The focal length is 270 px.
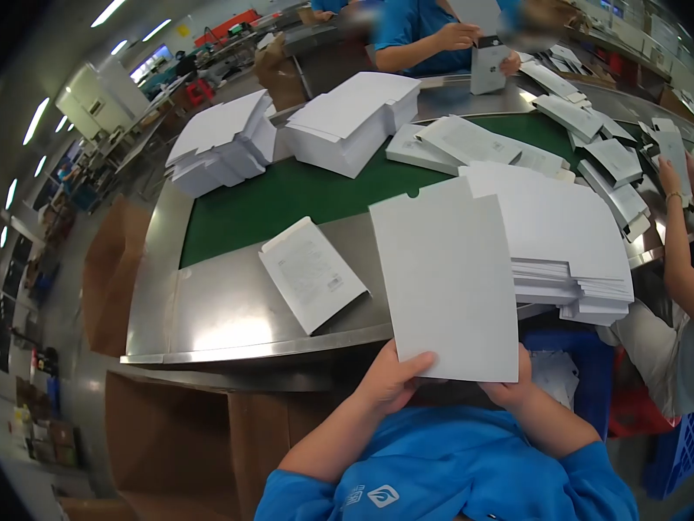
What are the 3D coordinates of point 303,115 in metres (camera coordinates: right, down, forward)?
(-0.109, -0.353, 0.573)

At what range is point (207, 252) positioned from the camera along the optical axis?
1.940 ft

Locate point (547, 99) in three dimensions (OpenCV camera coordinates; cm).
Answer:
(56.0, -47.6, 48.9)

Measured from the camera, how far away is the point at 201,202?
2.256 ft

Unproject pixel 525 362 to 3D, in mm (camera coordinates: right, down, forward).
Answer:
(196, 110, 228)

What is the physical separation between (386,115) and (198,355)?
26.24 inches

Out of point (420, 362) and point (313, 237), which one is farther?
point (313, 237)

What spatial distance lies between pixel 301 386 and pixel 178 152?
1.534 metres

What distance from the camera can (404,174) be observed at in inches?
21.29

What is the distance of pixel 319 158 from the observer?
0.574 m

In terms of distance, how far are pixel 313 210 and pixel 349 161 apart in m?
0.130

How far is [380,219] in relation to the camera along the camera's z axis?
0.922 feet

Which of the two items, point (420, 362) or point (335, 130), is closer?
point (420, 362)

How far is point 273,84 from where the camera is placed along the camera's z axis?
1.649 meters

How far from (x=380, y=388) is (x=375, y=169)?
1.467ft

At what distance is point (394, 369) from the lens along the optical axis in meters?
0.277

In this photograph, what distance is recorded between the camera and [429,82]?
0.788 meters

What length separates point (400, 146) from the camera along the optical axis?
0.531 metres

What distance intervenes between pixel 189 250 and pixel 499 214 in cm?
68.7

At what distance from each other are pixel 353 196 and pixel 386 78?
12.87 inches
